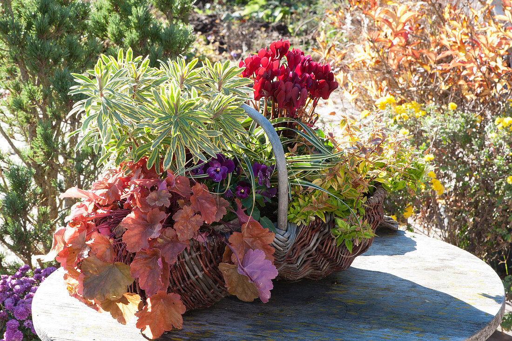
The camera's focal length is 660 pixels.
Prompt: What's the distance to the wicker basket from the camera position? Report lengths in mm. Format: JSON
Response: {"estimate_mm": 1124}

Prompt: Sanity check: how long is the weathered table top really? Report lengths in mm. Format: JSON
Response: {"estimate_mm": 844}

Prompt: depth from camera for the weathered table top
Report lengths in mm. Format: JSON
Response: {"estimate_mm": 1202}

